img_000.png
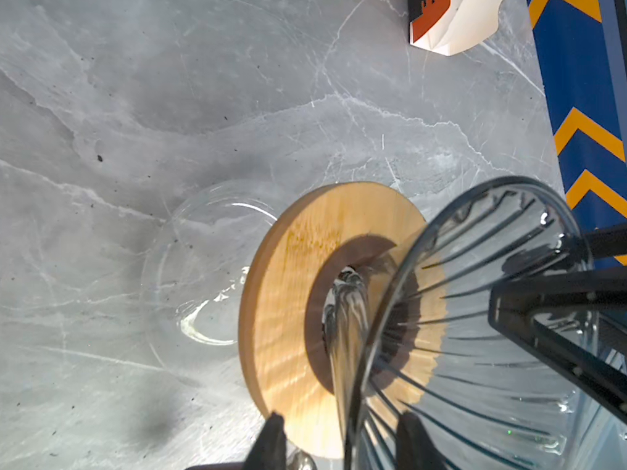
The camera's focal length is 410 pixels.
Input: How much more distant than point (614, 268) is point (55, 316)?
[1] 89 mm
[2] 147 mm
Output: 1
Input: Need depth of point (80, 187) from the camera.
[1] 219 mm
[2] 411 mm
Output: 1
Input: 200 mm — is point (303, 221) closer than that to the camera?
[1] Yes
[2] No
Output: 1
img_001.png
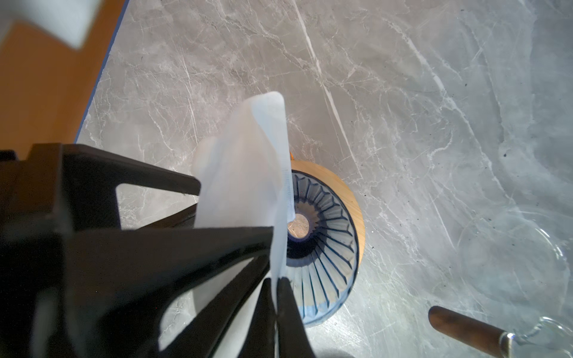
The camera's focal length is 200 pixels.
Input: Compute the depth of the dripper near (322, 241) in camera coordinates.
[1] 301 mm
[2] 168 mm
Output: 2
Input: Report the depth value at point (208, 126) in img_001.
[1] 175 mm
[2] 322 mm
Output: 2
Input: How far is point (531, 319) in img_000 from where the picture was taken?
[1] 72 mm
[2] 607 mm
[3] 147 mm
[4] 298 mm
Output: 3
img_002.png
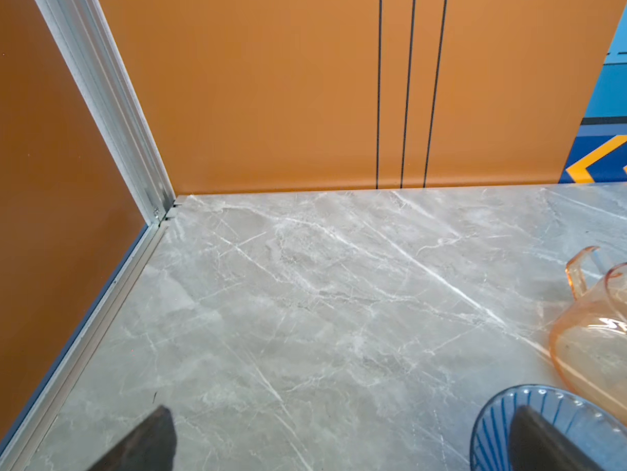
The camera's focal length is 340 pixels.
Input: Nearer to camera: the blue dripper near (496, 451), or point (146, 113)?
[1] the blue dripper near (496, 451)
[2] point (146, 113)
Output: 1
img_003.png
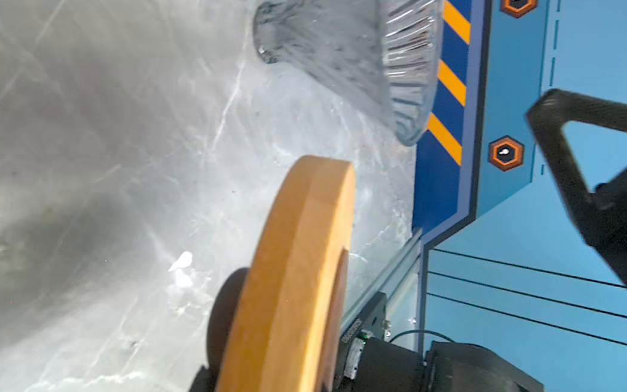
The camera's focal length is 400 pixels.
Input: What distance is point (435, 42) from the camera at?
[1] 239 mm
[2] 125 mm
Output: 1
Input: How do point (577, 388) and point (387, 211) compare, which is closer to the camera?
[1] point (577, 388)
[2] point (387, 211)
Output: 2
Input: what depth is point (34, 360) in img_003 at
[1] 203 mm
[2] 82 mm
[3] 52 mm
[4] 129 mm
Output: 4
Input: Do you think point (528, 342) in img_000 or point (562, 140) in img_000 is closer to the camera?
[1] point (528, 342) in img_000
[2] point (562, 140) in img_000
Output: 1
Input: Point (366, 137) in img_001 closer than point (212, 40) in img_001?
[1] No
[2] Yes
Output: 2
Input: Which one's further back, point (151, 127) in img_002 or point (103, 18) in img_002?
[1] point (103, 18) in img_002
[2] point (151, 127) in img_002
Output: 2
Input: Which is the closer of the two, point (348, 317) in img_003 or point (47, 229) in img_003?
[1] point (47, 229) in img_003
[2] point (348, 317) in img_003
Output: 1
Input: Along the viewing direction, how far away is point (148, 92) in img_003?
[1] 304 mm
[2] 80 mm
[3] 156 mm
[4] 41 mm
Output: 3
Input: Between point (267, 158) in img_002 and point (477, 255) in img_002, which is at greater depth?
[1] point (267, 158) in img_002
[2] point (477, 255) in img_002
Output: 1
